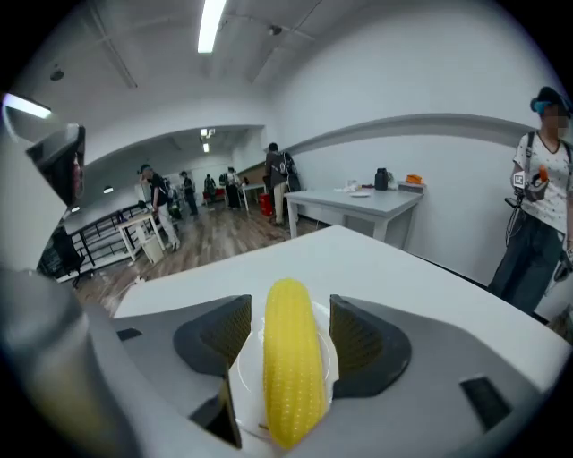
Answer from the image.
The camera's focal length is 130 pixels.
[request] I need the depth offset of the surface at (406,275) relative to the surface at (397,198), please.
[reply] -0.59 m
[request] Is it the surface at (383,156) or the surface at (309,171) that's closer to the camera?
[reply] the surface at (383,156)
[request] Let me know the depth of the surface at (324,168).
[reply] 1.99 m
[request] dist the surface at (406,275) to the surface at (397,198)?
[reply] 0.87 m
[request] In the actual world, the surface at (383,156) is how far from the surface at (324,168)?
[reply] 0.94 m
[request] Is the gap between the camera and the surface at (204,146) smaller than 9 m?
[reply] yes
